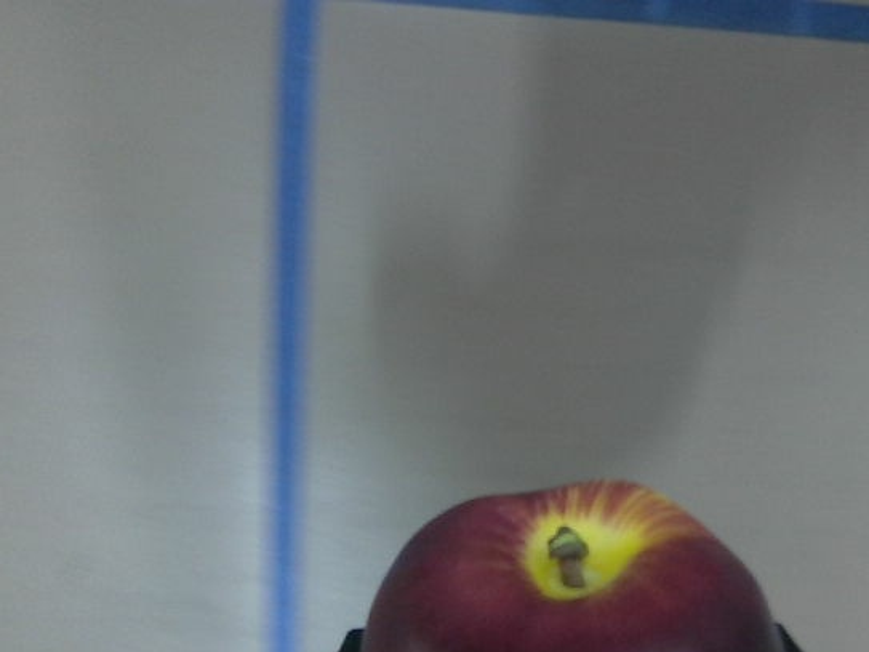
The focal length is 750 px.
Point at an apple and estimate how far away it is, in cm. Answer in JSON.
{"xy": [575, 623], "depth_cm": 12.7}
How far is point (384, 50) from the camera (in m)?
0.214
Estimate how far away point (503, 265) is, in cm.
24.3
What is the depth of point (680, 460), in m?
0.277
